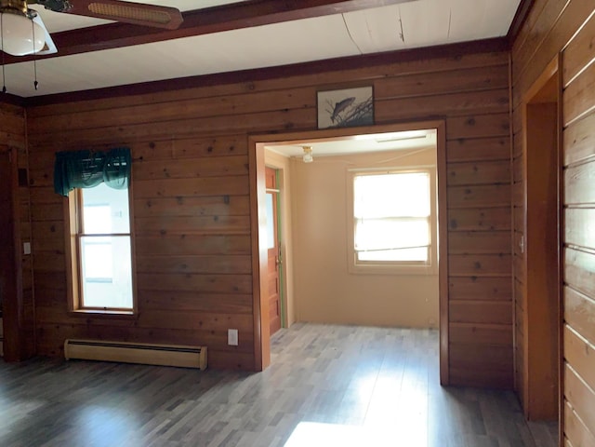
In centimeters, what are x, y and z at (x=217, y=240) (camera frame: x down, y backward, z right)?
(15, -375, -72)

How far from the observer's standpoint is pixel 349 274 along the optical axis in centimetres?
557

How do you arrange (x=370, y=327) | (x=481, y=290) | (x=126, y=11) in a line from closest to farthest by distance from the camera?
(x=126, y=11) → (x=481, y=290) → (x=370, y=327)

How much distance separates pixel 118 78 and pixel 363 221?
3344mm

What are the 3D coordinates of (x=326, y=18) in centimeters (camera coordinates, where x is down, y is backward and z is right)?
(-129, -263, 18)

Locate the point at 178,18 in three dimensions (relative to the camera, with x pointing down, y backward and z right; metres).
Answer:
(-0.88, -1.80, -0.51)

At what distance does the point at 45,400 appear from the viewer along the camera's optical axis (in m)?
3.20

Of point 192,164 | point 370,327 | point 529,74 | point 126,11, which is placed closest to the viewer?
point 126,11

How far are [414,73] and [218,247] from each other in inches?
85.8

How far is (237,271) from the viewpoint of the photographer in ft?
12.1

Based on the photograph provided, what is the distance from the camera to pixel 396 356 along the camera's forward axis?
4066mm

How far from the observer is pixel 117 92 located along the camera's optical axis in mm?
3932

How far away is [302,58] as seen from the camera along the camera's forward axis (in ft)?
10.9

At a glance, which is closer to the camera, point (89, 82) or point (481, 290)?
point (481, 290)

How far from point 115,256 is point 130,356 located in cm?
96

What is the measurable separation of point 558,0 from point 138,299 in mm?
3793

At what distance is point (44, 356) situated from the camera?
167 inches

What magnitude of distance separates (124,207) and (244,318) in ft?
5.31

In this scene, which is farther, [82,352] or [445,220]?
[82,352]

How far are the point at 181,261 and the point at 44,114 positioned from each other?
6.79ft

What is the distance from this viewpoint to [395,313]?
534 centimetres

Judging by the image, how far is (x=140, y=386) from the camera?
11.2 feet
